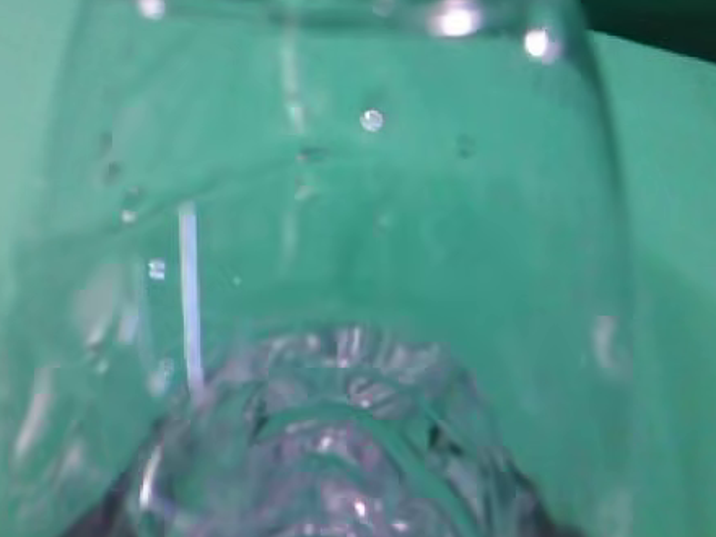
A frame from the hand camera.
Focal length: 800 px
Query: Which one is closer up, pixel (710, 217) or pixel (641, 391)? Reply in plain English.
Result: Pixel (641, 391) sits closer.
Query: How far off is pixel (695, 365) from whoever took this picture in cm? A rough figure will do. Reply in plain English.
Result: About 34 cm from the camera.
Query: Guess how far pixel (664, 350) is from the lens. Answer in cm. A rough figure will do. Reply in plain English.
Result: I'd estimate 34 cm.
Query: What is the distance between pixel (641, 391) and pixel (637, 83), measured point to point in cm? A rough figure will do. Reply in plain English.
Result: Roughly 19 cm.
Query: Depth estimate for pixel (4, 31), please. Answer in cm. A rough figure will do. Reply in plain English.
Result: Maybe 44 cm.
